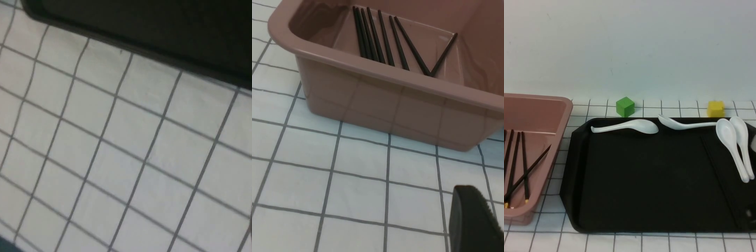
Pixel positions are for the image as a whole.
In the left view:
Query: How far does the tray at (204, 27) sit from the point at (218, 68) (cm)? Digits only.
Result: 3.3
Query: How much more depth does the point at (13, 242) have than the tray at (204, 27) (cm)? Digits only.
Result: 9.2
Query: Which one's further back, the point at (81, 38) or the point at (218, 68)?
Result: point at (81, 38)
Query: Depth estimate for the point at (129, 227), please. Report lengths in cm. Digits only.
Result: 26.9
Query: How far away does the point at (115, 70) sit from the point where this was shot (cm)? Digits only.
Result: 26.9
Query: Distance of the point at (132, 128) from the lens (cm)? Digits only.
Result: 26.0
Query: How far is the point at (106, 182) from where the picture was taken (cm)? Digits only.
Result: 27.8
